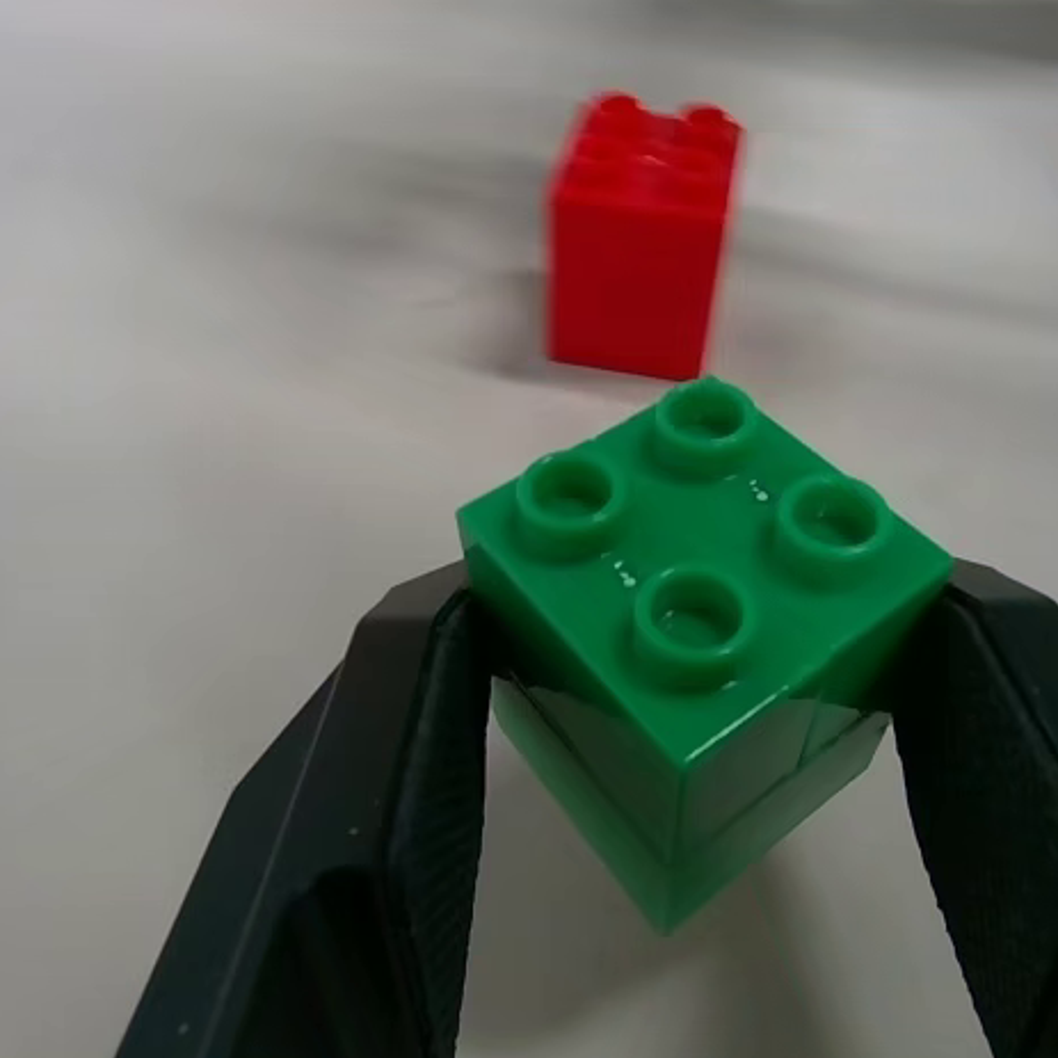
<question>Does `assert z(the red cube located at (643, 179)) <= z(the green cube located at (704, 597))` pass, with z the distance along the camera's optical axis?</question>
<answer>No.</answer>
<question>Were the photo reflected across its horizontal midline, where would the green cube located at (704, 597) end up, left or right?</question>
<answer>Right.</answer>
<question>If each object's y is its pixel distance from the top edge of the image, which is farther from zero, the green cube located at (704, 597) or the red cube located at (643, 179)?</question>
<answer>The green cube.</answer>
